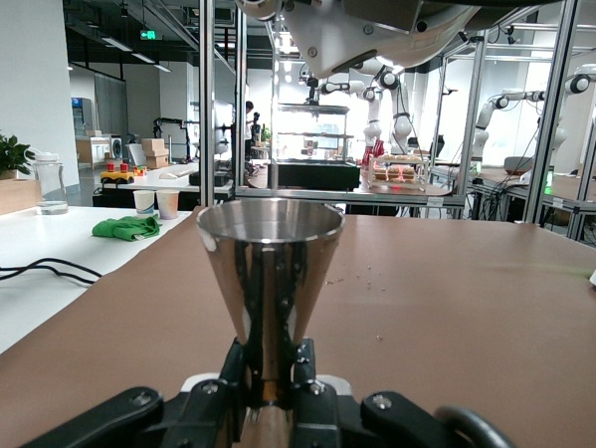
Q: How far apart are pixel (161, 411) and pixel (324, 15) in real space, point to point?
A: roughly 28.4 cm
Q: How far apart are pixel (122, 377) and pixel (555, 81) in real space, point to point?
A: roughly 148.3 cm
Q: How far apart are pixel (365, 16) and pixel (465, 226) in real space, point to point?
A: roughly 116.5 cm
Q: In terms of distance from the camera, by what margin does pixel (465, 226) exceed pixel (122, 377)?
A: roughly 85.2 cm
